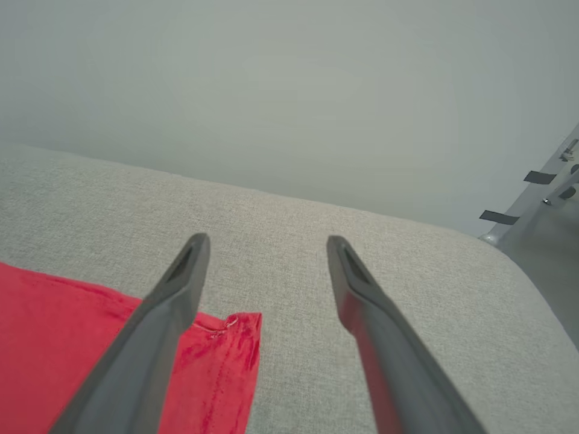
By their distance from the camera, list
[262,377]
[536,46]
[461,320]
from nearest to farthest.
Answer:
[262,377] < [461,320] < [536,46]

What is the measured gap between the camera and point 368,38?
0.43 meters

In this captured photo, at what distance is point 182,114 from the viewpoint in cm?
52.6

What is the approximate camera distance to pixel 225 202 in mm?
347

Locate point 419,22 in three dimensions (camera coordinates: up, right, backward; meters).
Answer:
(0.263, 0.174, -0.410)

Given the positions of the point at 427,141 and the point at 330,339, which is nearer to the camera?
the point at 330,339

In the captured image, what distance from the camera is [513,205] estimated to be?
569 mm

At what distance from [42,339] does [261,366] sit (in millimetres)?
149

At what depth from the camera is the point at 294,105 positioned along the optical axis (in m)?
0.50

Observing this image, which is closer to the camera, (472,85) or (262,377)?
(262,377)

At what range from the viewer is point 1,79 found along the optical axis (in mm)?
524

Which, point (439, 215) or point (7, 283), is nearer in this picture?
point (7, 283)

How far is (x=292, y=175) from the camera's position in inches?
22.87

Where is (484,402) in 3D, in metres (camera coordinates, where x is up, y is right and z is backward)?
(-0.135, 0.140, -0.224)

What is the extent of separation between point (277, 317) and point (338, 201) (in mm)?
402

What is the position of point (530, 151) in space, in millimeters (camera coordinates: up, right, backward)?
(105, 384, -504)

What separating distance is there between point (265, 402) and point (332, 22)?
461 millimetres

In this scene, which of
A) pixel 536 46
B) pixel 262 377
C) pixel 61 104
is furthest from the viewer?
pixel 61 104

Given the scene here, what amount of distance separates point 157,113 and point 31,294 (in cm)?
42.0

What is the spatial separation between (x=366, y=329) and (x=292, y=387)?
150 mm

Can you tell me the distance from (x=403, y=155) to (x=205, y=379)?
0.48 meters

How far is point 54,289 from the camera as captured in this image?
0.20m

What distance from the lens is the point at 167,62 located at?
0.47m
